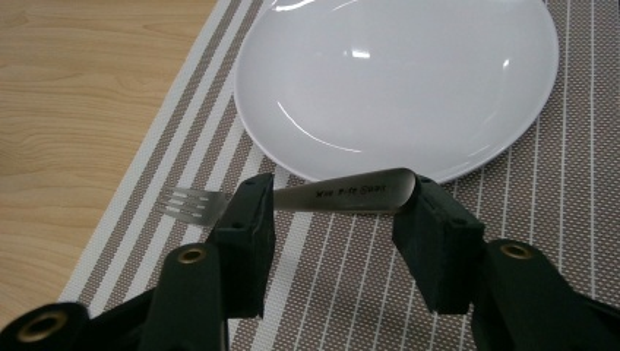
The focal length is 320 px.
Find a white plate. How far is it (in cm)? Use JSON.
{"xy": [395, 81], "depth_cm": 21.3}
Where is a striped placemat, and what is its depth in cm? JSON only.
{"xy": [344, 291], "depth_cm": 17.0}
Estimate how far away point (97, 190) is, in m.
0.24
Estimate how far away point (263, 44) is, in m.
0.24
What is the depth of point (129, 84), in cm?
27.7
